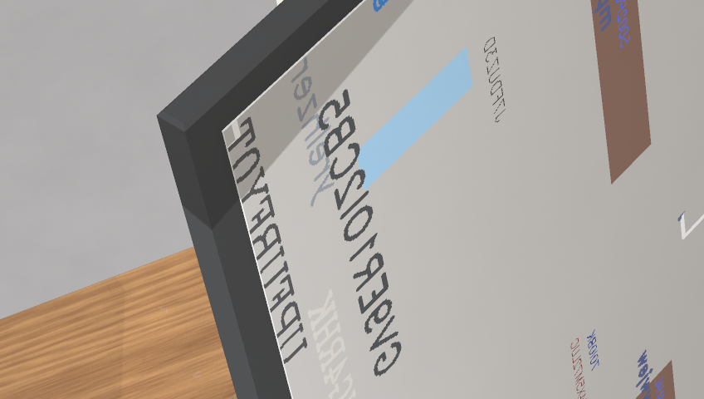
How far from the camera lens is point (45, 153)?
2.253 metres

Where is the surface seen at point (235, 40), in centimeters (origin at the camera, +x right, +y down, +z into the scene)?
(-9.4, -12.8, 230.5)

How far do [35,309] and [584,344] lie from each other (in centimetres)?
44.7

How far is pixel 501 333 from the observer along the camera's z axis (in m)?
0.718

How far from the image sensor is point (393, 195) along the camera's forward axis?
0.649m

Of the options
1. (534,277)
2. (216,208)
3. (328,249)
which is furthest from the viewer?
(534,277)

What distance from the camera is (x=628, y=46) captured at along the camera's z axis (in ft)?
2.307

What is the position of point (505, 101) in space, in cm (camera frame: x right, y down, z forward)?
(3.6, -2.3, 66.9)

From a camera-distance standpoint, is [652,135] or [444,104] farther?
[652,135]

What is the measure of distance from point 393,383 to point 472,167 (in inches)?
2.25

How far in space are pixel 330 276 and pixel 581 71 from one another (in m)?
0.090

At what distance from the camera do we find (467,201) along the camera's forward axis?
2.218 feet

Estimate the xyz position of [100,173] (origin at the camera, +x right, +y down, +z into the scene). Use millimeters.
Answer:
(-195, -20, 2231)

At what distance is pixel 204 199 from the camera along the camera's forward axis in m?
0.593

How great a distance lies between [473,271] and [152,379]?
453mm

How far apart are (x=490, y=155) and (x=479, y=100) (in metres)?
0.020

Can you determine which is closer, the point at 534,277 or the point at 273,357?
the point at 273,357

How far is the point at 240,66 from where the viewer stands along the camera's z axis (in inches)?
23.03

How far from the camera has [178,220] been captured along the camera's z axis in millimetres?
2187

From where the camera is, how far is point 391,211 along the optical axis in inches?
25.64

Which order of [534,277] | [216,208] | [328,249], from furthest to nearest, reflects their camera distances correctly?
1. [534,277]
2. [328,249]
3. [216,208]

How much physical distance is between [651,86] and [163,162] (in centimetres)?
152.4
